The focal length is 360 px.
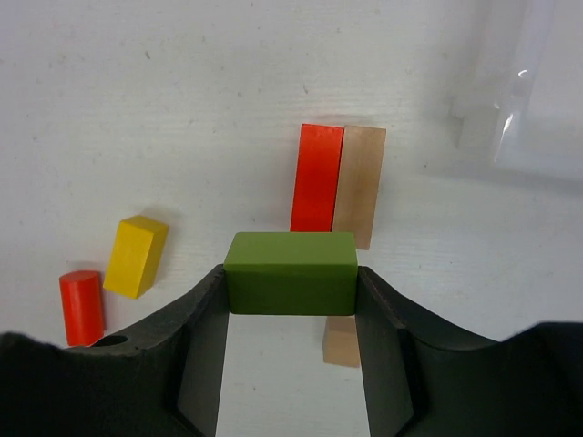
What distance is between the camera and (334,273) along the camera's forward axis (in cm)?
13.7

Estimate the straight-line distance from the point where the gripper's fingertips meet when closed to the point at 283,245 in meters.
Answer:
0.01

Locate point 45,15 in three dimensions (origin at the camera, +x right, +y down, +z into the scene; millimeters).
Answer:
(-167, -137, 234)

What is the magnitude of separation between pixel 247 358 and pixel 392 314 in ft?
0.68

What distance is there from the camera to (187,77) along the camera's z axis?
23.5 cm

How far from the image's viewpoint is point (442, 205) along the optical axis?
0.788 feet

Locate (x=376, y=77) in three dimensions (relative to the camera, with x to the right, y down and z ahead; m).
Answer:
(0.050, -0.093, 0.227)

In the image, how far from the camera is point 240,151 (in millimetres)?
242

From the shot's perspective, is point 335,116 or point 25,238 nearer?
point 335,116

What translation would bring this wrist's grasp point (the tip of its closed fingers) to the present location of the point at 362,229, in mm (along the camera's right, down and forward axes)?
(41, -14, 73)

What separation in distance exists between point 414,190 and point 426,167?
17 millimetres

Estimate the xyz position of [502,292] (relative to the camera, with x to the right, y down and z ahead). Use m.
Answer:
(0.143, 0.048, 0.249)

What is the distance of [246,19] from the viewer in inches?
8.88

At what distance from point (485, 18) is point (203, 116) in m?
0.19

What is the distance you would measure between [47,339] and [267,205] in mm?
209

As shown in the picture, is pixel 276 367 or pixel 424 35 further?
pixel 276 367

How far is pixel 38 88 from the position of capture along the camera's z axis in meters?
0.24

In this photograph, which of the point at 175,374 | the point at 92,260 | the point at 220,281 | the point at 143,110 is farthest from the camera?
the point at 92,260

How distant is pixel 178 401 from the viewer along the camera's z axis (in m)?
0.08

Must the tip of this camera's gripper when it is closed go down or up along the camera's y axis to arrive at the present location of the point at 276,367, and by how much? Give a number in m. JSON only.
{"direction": "down", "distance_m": 0.091}

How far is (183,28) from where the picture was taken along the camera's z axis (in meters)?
0.23

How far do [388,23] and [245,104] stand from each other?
0.10 metres

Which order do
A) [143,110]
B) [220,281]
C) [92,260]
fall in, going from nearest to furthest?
[220,281] < [143,110] < [92,260]

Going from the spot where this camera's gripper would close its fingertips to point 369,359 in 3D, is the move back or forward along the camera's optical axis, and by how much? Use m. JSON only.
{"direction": "back", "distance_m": 0.032}

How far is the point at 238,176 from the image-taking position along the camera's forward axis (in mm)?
245

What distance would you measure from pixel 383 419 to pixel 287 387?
0.625 feet

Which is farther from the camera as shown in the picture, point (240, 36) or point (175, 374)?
point (240, 36)
